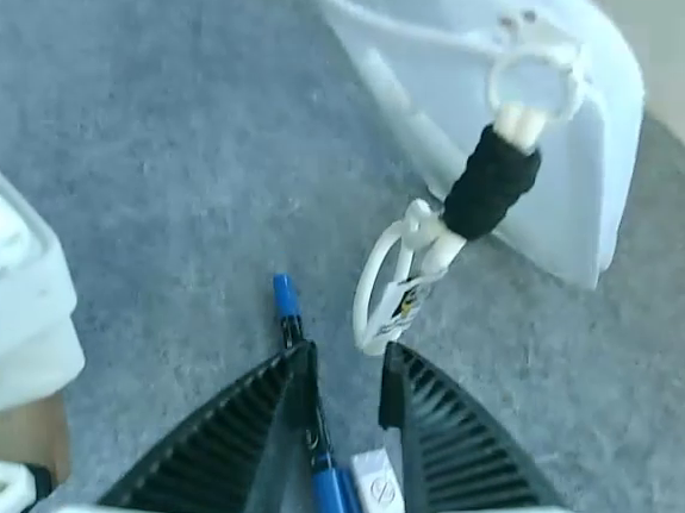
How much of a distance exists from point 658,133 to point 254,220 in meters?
0.401

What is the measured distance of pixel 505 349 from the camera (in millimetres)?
284

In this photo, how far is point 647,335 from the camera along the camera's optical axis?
31.8 cm

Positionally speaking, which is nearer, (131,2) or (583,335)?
(583,335)

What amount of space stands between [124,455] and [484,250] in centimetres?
22.4

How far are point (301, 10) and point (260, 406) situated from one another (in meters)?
0.430

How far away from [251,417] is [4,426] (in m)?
0.147

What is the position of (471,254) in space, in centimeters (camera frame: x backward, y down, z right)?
(-32.6, -0.1, 7.9)

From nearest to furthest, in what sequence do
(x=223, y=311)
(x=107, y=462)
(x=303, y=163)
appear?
(x=107, y=462)
(x=223, y=311)
(x=303, y=163)

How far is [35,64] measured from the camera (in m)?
0.330

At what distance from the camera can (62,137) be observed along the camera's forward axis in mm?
300

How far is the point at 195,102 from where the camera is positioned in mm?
350

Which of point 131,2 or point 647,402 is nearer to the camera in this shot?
point 647,402

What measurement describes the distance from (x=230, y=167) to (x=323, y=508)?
0.642 ft

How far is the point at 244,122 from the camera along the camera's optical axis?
35.1 cm

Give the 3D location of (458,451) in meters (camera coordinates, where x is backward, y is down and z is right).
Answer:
(-0.092, 0.034, 0.020)

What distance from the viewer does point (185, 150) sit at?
0.319 metres

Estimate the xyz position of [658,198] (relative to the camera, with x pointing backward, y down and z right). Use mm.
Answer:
(-420, -46, 250)

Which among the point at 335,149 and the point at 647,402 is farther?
the point at 335,149

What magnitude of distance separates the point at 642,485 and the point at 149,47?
15.46 inches

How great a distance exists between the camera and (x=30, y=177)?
27.8 centimetres

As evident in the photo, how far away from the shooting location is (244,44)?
1.335ft

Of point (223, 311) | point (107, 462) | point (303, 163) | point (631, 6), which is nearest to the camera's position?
point (107, 462)
